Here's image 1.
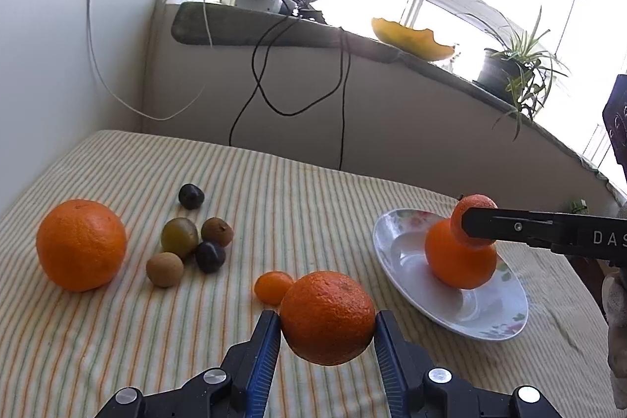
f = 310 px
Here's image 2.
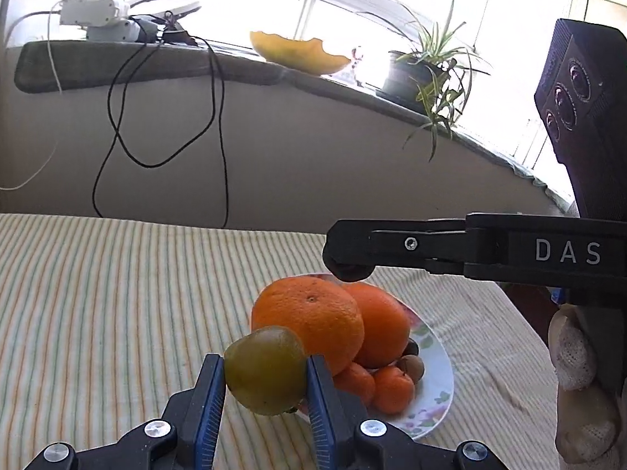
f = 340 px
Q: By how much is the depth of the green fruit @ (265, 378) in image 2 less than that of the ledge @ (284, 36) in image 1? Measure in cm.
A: 31.4 cm
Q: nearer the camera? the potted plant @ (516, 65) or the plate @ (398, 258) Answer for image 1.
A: The plate
